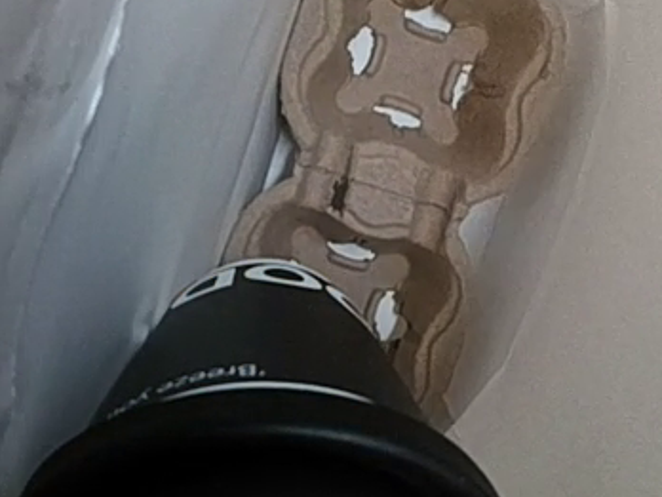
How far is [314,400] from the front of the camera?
0.280ft

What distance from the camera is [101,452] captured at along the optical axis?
7.7 cm

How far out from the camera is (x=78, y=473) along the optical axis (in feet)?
0.251

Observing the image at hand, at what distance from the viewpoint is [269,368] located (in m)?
0.097

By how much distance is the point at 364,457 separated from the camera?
0.267 ft

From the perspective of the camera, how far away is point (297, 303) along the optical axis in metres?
0.143

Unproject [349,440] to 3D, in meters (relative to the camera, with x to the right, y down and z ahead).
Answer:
(0.003, 0.025, 0.081)

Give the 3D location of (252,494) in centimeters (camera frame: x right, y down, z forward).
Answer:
(-0.9, 3.0, 7.4)

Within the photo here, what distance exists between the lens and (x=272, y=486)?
7.6cm

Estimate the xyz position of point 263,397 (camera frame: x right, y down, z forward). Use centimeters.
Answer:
(-0.9, 2.0, 8.4)

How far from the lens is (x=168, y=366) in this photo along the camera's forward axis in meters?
0.105

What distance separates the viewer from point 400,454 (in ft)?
0.268
